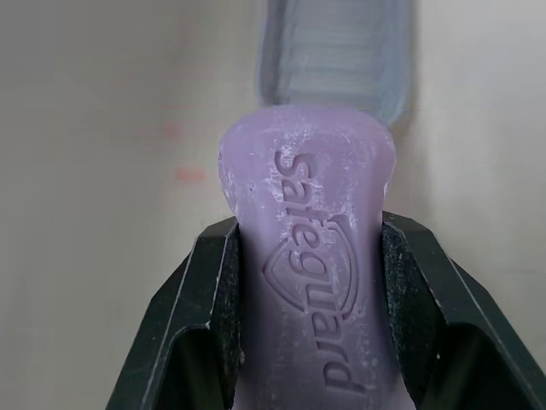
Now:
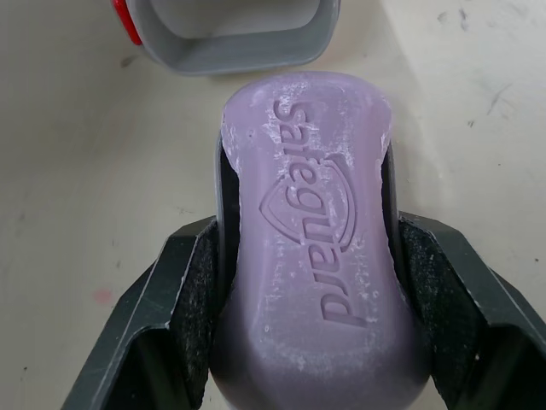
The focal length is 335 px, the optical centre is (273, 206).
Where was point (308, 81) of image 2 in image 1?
moved
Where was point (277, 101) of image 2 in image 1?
moved
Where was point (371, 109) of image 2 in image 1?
moved
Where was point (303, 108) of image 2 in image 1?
moved
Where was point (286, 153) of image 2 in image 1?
moved
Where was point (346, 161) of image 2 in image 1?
moved
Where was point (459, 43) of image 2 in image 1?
out of view
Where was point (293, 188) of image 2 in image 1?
moved
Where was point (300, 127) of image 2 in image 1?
moved
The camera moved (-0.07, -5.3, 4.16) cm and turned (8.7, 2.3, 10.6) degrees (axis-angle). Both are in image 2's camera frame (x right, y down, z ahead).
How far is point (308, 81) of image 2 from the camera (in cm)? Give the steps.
Match in image 1: it moved, so can't triangulate
Estimated depth ≈ 9.1 cm
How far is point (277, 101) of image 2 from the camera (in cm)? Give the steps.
Match in image 1: it moved, so can't triangulate
Estimated depth ≈ 8.8 cm
